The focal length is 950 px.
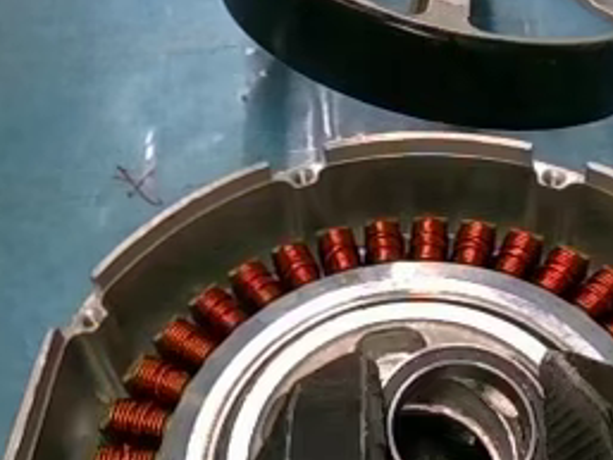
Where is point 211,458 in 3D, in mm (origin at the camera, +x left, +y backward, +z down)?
(11, -110, 27)

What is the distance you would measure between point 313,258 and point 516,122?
42 millimetres

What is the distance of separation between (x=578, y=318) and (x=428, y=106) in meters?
0.048

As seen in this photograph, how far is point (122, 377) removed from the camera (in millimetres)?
123

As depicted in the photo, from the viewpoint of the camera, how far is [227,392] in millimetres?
115

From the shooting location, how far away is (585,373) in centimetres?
9.1

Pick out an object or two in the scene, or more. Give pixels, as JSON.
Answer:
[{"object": "small silver ring", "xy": [459, 430]}]

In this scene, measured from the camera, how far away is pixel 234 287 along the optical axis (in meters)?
0.128

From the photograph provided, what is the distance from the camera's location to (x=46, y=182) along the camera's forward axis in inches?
7.43

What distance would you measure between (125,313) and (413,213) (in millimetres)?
42

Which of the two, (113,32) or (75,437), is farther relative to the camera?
(113,32)

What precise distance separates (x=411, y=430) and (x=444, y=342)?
0.56 inches

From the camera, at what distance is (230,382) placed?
4.56 inches

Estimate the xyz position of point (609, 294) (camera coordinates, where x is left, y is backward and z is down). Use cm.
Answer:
(-3.8, -11.8, 0.8)

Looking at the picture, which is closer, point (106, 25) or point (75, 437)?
point (75, 437)

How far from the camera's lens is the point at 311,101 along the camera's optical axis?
0.640ft

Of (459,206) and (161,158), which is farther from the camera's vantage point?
(161,158)

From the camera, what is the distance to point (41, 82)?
0.678 ft
